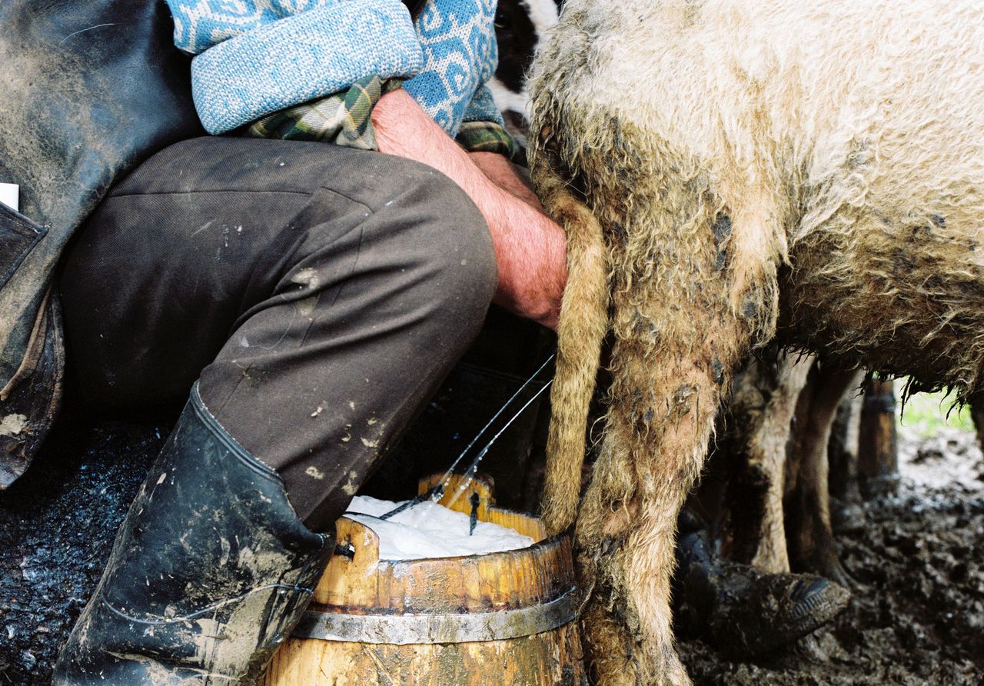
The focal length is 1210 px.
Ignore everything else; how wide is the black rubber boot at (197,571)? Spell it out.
eighteen centimetres
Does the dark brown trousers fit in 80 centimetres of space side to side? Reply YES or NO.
YES
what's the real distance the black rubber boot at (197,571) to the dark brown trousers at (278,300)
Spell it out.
twenty-five centimetres
